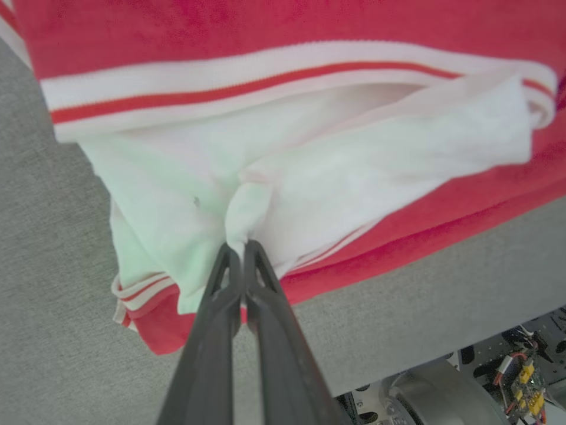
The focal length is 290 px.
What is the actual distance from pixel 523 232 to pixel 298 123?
15.9 cm

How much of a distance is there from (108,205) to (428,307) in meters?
0.191

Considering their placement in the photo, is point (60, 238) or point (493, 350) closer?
point (60, 238)

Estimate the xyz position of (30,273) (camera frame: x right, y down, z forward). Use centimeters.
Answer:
(-12.7, 3.1, 12.9)

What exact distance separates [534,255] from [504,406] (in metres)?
0.540

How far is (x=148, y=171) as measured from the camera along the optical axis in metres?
0.106

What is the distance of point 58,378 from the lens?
0.487ft

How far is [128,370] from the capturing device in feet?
0.518

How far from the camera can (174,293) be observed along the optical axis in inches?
5.25

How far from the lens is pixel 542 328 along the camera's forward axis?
0.551m

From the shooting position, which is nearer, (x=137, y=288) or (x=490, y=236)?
(x=137, y=288)

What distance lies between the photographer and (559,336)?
0.547 meters

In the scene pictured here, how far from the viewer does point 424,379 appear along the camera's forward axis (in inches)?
17.19

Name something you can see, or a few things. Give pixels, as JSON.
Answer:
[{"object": "white panel", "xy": [293, 183]}]

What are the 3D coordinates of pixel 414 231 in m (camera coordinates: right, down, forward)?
(0.067, 0.009, 0.161)

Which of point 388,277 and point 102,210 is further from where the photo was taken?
point 388,277

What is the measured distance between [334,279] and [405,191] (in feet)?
0.192

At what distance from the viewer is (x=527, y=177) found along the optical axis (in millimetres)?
165
